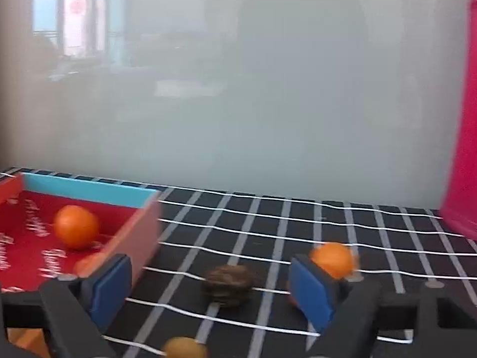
<question>If the image were mirrored left-to-right, which side would the orange fruit at pixel 74,224 be on relative to the dark wrinkled fruit at pixel 226,285, right or left?
[A] left [B] right</question>
<answer>[B] right</answer>
<question>To make the orange fruit at pixel 74,224 bump the dark wrinkled fruit at pixel 226,285 by a sideways shove, should the shove go rightward or leftward, as the camera sees it?
[A] leftward [B] rightward</question>
<answer>[B] rightward</answer>
